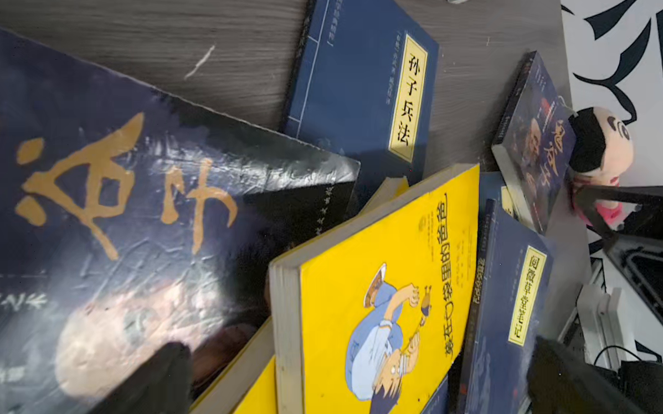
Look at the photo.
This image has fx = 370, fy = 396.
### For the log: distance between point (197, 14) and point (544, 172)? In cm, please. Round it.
About 45 cm.

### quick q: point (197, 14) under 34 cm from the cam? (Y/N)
Y

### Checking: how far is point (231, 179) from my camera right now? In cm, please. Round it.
Its depth is about 17 cm.

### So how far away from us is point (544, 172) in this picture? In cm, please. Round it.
47 cm, roughly.

